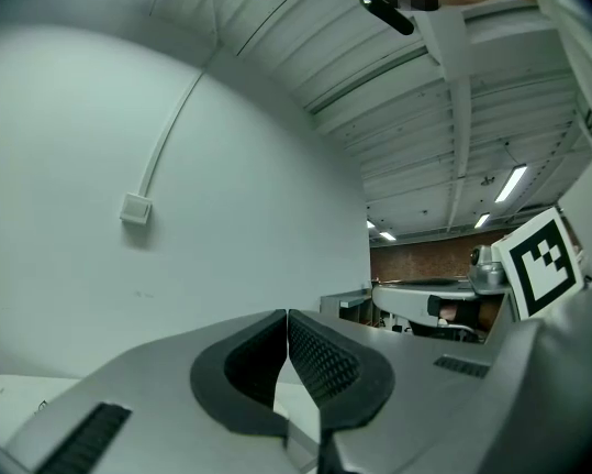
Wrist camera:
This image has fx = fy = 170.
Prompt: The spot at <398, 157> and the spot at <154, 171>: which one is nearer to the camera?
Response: The spot at <154, 171>.

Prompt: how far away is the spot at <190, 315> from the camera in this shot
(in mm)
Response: ~503 mm.

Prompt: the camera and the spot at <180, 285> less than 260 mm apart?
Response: No.

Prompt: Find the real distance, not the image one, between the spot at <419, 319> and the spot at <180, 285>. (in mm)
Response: ~638 mm.

